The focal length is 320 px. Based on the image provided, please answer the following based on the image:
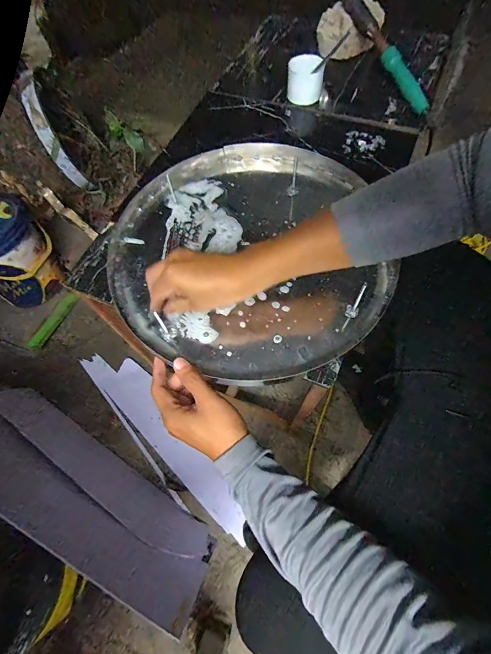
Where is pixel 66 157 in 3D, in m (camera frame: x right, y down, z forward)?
(-0.520, -0.491, 0.930)

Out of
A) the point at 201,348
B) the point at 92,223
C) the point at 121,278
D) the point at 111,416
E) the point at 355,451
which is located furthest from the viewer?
the point at 92,223

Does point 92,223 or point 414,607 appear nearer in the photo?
point 414,607

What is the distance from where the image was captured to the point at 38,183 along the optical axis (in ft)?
3.19

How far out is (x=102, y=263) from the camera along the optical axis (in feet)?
1.57

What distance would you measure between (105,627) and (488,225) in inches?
42.49

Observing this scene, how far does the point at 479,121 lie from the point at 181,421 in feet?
2.19

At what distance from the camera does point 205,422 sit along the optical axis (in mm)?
343

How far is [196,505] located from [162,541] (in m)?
0.14

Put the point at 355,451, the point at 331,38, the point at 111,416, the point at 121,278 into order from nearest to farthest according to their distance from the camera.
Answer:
the point at 121,278, the point at 331,38, the point at 355,451, the point at 111,416

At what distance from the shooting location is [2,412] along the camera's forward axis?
32.12 inches

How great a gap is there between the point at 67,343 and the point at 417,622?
3.429 ft

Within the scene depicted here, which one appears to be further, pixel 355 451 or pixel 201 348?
pixel 355 451

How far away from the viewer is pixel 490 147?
0.840ft

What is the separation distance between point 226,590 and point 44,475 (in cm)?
52.2

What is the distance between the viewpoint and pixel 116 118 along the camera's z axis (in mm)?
1202

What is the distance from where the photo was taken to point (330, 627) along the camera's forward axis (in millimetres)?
281

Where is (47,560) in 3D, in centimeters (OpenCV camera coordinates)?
(-38.2, 45.0, 61.7)

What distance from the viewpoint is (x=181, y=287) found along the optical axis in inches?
13.96

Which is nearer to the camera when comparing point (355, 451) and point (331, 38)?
point (331, 38)

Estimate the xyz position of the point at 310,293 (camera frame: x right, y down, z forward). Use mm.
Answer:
(89, -47, 440)

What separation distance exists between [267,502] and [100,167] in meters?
1.23

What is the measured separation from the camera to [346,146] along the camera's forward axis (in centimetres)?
55.9
